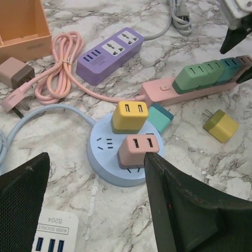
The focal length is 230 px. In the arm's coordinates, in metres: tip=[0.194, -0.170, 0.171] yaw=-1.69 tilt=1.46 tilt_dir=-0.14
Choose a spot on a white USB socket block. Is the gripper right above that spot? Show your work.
White USB socket block: pixel (54, 233)
Going straight down, the gripper lands at: (75, 214)
Offset right in the picture ≈ -0.022 m
Offset up in the picture ≈ -0.028 m
Picture right, in the arm's axes = (cos(yaw), sin(yaw)) = (cos(-1.69), sin(-1.69)) = (-0.119, -0.993)
Picture up, in the arm's axes = (-sin(yaw), cos(yaw)) = (0.993, -0.119)
Move = offset right × picture right + offset up × picture up = -0.022 × (-0.119, -0.993) + (-0.028) × (0.993, -0.119) = (-0.025, 0.025) m
New position = tip + move = (0.194, -0.170) + (-0.025, 0.025) = (0.169, -0.145) m
Length of the move = √((-0.025)² + 0.025²) = 0.035 m
Lined up (within 0.02 m)? 0.035 ≥ 0.02, so no
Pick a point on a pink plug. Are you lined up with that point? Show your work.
Pink plug: pixel (139, 149)
Going straight down, the gripper lands at: (75, 214)
Offset right in the picture ≈ 0.064 m
Offset up in the picture ≈ 0.058 m
Picture right, in the arm's axes = (cos(yaw), sin(yaw)) = (cos(-1.69), sin(-1.69)) = (-0.119, -0.993)
Picture up, in the arm's axes = (-sin(yaw), cos(yaw)) = (0.993, -0.119)
Move = offset right × picture right + offset up × picture up = 0.064 × (-0.119, -0.993) + 0.058 × (0.993, -0.119) = (0.050, -0.070) m
New position = tip + move = (0.194, -0.170) + (0.050, -0.070) = (0.244, -0.240) m
Length of the move = √(0.050² + (-0.070)²) = 0.086 m
Lined up (within 0.02 m)? 0.086 ≥ 0.02, so no
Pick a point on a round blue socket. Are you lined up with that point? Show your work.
Round blue socket: pixel (106, 170)
Going straight down, the gripper lands at: (75, 214)
Offset right in the picture ≈ 0.035 m
Offset up in the picture ≈ 0.050 m
Picture right, in the arm's axes = (cos(yaw), sin(yaw)) = (cos(-1.69), sin(-1.69)) = (-0.119, -0.993)
Picture up, in the arm's axes = (-sin(yaw), cos(yaw)) = (0.993, -0.119)
Move = offset right × picture right + offset up × picture up = 0.035 × (-0.119, -0.993) + 0.050 × (0.993, -0.119) = (0.045, -0.041) m
New position = tip + move = (0.194, -0.170) + (0.045, -0.041) = (0.239, -0.211) m
Length of the move = √(0.045² + (-0.041)²) = 0.061 m
Lined up (within 0.02 m)? 0.061 ≥ 0.02, so no
